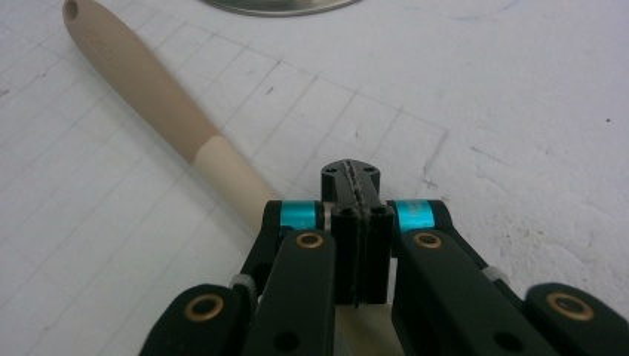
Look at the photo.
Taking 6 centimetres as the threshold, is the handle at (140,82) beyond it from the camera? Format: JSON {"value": true}
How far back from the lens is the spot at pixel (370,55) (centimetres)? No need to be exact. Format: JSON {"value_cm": 14}
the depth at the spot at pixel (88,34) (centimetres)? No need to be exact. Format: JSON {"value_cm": 14}
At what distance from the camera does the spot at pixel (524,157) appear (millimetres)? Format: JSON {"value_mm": 115}
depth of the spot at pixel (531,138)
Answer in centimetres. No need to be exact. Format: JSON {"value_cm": 12}
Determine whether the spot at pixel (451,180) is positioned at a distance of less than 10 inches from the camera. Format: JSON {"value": true}
